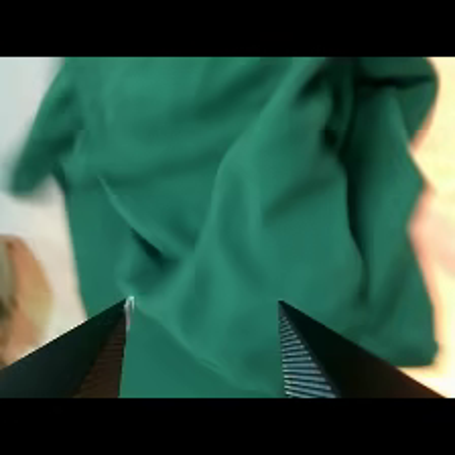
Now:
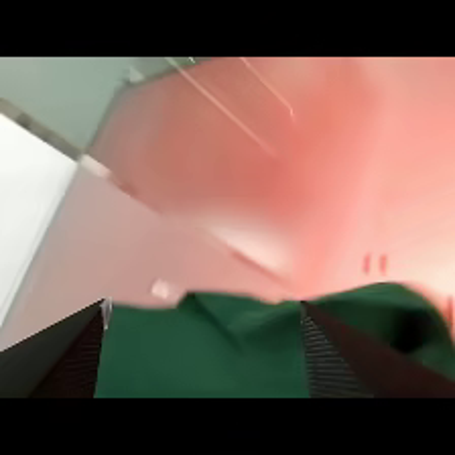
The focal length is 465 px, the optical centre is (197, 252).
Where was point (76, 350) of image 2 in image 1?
on the gripper
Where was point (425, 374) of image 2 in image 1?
on the gripper
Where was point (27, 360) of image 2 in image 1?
on the gripper
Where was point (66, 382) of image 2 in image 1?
on the gripper
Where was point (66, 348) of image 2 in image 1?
on the gripper
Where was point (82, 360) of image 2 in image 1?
on the gripper
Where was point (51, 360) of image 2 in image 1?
on the gripper
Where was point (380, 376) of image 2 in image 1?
on the gripper
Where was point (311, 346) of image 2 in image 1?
on the gripper
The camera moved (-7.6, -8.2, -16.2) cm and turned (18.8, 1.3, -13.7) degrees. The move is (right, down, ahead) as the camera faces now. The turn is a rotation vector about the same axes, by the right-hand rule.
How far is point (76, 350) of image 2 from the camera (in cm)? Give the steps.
In image 1: it moves with the camera, so can't triangulate
Depth by eye ≈ 13.6 cm
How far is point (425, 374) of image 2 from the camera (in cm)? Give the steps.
In image 1: it moves with the camera, so can't triangulate
Depth by eye ≈ 11.3 cm
